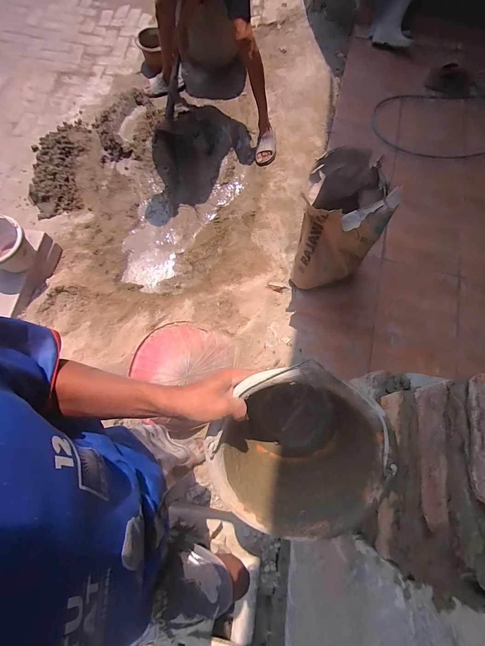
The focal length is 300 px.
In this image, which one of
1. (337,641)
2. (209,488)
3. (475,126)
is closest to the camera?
(337,641)

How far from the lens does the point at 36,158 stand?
174.5 centimetres

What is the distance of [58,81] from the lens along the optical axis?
78.00 inches

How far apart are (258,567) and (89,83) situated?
9.428 ft

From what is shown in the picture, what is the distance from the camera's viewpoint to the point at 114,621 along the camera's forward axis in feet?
0.982

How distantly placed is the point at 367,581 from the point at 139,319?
1.282 meters

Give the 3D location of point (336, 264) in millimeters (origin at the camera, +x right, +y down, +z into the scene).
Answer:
(409, -253, 1322)

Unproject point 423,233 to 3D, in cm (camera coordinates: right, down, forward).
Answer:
(97.9, -48.4, 164.6)

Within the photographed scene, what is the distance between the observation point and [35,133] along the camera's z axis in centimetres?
177.9

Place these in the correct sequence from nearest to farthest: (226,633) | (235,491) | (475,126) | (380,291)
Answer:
(235,491), (226,633), (380,291), (475,126)

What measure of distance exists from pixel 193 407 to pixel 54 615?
0.668 ft

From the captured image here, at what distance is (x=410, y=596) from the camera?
0.402 meters

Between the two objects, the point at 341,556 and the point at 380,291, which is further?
the point at 380,291

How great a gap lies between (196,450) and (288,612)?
22.86 inches

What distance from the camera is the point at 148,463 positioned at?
1.770 feet

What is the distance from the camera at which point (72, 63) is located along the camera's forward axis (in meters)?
1.979

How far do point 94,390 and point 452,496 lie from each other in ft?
1.516

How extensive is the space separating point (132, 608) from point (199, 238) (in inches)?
63.51

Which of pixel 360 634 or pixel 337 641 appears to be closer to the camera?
pixel 360 634

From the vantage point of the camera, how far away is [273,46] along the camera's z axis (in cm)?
215.3

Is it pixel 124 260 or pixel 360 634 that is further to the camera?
pixel 124 260

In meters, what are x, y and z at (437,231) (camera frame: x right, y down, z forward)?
(1.080, -0.505, 1.683)

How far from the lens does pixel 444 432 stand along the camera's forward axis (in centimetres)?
39.9
